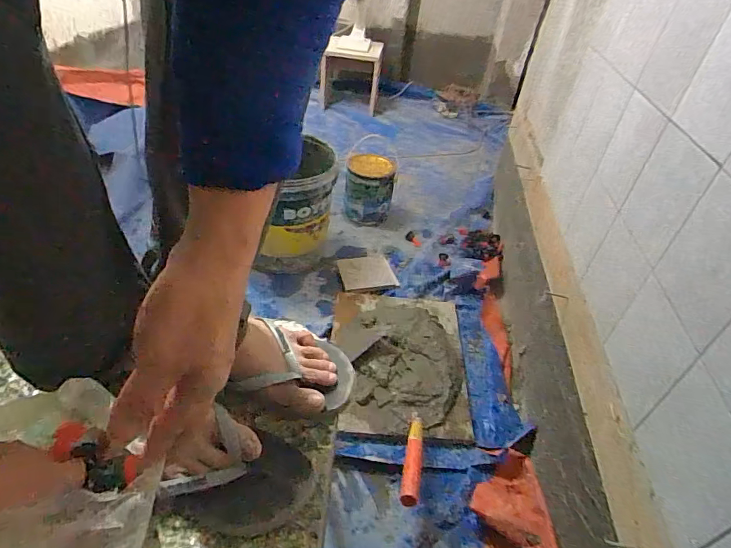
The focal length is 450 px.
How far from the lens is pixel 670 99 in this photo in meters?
0.600

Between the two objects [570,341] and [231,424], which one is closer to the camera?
[231,424]

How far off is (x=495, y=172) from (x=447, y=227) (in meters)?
0.439

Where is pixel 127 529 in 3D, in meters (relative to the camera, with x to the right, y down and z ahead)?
(-0.157, 0.169, 0.296)

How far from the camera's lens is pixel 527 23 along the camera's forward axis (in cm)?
212.7

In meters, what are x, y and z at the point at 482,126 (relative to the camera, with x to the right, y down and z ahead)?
(0.578, -0.728, 2.213)

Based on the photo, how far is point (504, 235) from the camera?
4.792 ft

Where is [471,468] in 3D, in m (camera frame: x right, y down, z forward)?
(0.214, 0.396, 0.908)

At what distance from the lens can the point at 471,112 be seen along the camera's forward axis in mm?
2307

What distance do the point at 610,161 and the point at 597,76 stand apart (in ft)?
0.722

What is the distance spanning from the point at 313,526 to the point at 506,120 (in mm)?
2117

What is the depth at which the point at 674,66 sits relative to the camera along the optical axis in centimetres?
61.0

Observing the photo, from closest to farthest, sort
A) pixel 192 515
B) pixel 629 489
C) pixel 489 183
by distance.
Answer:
pixel 192 515, pixel 629 489, pixel 489 183

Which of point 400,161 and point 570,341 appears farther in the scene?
point 400,161

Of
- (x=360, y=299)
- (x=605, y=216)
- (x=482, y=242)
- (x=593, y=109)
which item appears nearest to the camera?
(x=605, y=216)

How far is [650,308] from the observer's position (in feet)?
1.903

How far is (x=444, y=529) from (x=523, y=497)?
170 millimetres

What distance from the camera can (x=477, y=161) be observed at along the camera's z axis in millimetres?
1962

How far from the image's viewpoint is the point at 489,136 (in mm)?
2117

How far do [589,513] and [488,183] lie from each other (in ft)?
4.447

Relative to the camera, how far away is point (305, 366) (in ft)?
1.801

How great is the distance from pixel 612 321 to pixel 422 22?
2.240m

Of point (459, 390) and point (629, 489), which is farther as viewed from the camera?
point (459, 390)
